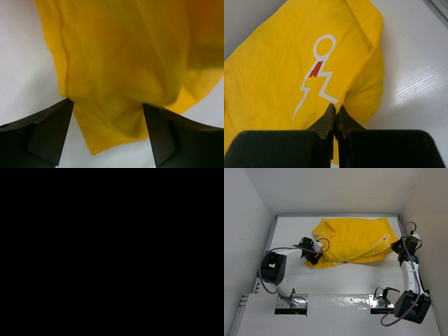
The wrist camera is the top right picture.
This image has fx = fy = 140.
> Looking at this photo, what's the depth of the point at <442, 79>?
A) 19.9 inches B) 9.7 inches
B)
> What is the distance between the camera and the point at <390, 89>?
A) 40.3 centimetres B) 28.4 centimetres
B)
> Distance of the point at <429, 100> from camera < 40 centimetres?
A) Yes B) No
A)
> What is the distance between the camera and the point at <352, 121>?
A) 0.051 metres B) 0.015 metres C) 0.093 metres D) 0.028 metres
C)
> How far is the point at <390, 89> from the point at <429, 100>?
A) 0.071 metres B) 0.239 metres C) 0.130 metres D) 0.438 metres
A)
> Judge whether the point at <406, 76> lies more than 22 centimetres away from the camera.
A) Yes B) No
A)
